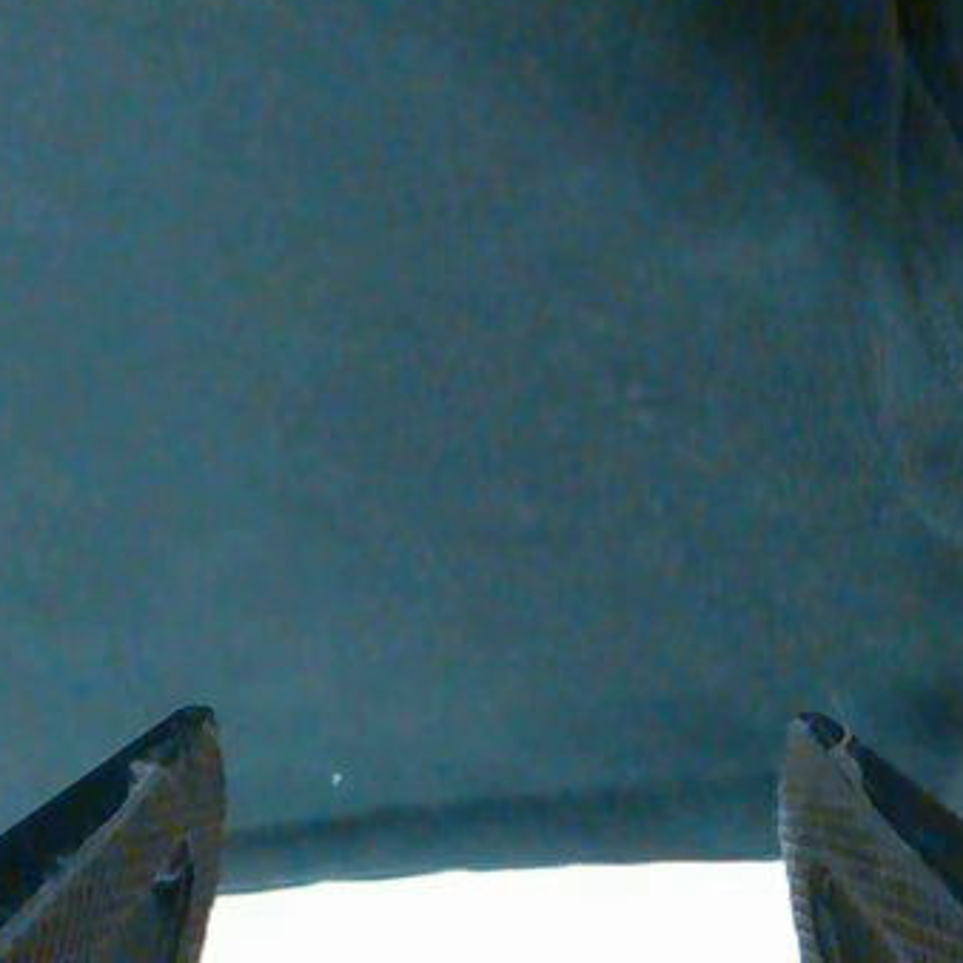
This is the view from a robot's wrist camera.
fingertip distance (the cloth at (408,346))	11.9 centimetres
